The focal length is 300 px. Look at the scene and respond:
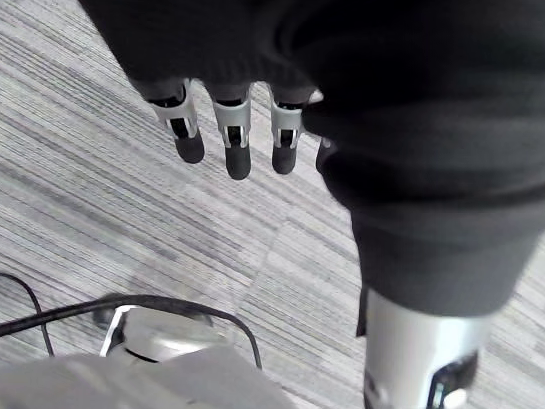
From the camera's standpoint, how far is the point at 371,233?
0.081m

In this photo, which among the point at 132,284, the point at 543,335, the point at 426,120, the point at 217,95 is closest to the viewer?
the point at 426,120

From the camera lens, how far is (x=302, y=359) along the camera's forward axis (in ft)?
1.909

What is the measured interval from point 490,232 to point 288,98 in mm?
103

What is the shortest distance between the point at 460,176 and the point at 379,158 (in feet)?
0.053

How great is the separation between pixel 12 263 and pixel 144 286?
7.84 inches

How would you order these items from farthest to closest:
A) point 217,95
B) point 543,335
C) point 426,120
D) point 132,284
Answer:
point 543,335 → point 132,284 → point 217,95 → point 426,120

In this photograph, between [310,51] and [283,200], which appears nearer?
[310,51]

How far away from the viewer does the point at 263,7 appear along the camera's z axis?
0.064 meters

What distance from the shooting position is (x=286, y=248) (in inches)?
23.44

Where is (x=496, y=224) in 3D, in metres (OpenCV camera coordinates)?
(0.043, 0.004, 0.059)

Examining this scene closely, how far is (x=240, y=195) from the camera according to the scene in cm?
58.2

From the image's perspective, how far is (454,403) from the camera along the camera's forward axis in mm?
111

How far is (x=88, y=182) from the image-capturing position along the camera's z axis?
0.518 m

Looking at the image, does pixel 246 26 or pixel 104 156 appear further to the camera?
pixel 104 156

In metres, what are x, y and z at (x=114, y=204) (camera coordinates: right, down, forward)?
(-0.271, 0.000, 0.524)

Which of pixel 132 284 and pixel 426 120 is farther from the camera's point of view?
pixel 132 284

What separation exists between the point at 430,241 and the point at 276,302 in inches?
21.37

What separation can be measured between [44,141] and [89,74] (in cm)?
13.8

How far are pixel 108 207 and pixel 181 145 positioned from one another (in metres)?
0.408

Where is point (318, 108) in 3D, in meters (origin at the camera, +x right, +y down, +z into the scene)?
(0.012, -0.025, 0.080)

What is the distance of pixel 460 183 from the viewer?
0.200ft

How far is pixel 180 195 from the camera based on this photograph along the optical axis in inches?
21.79
